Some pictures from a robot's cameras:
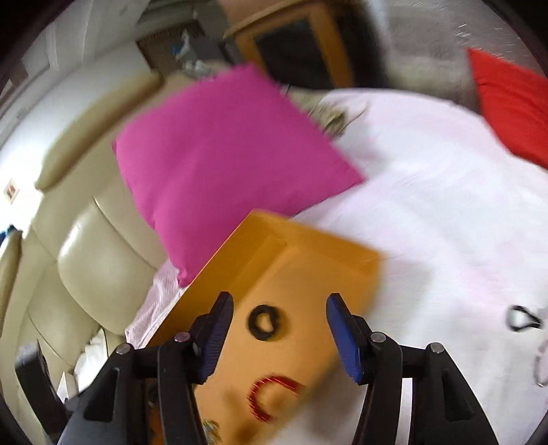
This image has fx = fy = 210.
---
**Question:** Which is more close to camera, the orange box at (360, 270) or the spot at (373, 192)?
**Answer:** The orange box at (360, 270).

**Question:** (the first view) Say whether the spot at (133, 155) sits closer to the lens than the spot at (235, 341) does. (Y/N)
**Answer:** N.

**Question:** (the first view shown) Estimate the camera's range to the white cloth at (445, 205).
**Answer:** ~24.9 cm.

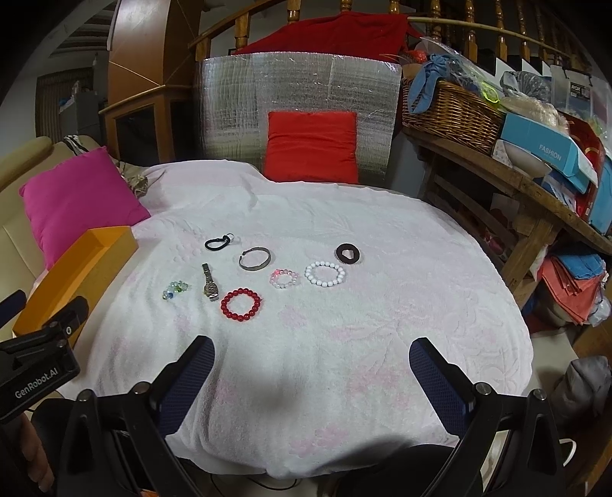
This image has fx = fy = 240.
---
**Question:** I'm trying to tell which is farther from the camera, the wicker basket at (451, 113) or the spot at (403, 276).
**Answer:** The wicker basket at (451, 113).

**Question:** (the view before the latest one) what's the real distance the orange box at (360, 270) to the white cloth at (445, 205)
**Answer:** ~19.3 cm.

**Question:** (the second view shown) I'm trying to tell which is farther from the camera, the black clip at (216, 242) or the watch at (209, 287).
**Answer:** The black clip.

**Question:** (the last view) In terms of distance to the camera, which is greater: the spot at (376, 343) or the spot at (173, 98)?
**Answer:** The spot at (173, 98).

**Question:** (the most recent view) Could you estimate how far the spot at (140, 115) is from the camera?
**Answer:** ~70.9 cm.

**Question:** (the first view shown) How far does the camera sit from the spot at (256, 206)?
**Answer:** ~30.5 cm.

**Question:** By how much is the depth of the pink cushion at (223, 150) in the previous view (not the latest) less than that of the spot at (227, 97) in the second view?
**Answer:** 59.4 cm.

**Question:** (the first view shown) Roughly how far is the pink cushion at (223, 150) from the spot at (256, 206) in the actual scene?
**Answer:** ~10.0 cm.

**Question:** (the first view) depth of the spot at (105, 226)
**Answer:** ~33.9 cm.

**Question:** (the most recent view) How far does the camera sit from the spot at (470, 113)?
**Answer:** ~51.5 cm.

